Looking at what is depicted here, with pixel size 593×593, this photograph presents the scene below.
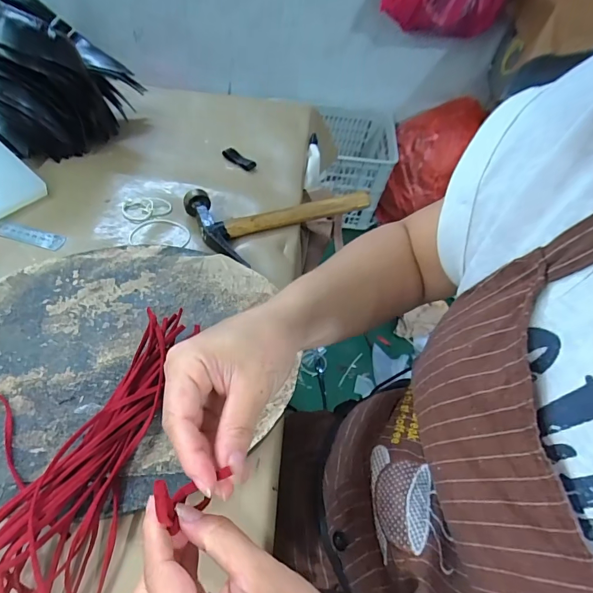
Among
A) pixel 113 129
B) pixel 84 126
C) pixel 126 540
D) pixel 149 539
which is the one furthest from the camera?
pixel 113 129

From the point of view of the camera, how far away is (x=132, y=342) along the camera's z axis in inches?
14.36

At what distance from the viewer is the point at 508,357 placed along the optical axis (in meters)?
0.230

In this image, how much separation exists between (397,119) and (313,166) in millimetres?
1086

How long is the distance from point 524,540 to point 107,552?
0.259 m

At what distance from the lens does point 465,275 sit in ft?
0.998

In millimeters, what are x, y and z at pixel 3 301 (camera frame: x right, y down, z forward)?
(-301, 5, 366)

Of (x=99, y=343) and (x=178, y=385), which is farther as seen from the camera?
(x=99, y=343)

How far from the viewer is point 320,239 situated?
602mm

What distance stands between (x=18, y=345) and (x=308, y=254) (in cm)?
39.7

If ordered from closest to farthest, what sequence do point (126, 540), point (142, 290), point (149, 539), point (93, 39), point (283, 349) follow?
1. point (149, 539)
2. point (283, 349)
3. point (126, 540)
4. point (142, 290)
5. point (93, 39)

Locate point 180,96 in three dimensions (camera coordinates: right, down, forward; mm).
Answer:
(-197, -324, 676)

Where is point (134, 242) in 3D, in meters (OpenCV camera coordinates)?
(-0.203, -0.065, 0.475)

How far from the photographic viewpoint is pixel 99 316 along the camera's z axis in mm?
376

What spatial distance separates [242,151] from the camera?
0.619m

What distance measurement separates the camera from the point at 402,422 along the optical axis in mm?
333

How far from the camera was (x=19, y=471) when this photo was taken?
267mm

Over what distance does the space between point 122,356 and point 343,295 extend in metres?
0.211

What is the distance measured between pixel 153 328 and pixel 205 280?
98 mm

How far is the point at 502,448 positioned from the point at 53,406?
0.329m

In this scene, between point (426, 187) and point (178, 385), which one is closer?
point (178, 385)

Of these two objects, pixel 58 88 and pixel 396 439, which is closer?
pixel 396 439

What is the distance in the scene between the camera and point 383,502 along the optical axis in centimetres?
28.2
